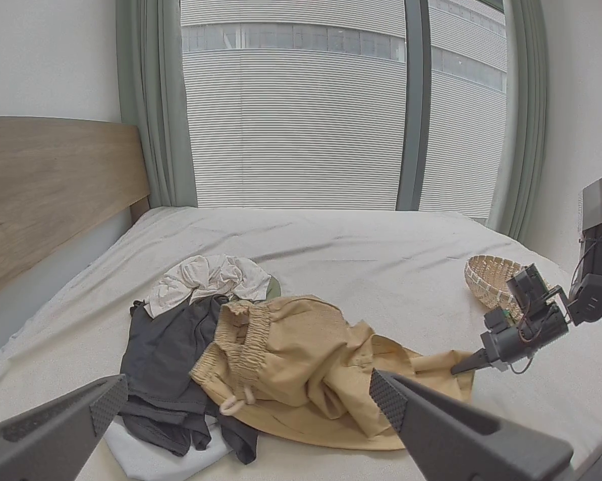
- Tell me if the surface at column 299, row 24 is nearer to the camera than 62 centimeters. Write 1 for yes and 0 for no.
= 0
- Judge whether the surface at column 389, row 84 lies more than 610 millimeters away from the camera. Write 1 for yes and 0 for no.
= 1
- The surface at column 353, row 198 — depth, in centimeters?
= 168.5
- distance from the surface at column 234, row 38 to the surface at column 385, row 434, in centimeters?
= 173.9
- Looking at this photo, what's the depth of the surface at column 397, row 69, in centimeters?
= 147.9
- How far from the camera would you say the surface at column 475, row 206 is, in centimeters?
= 179.0
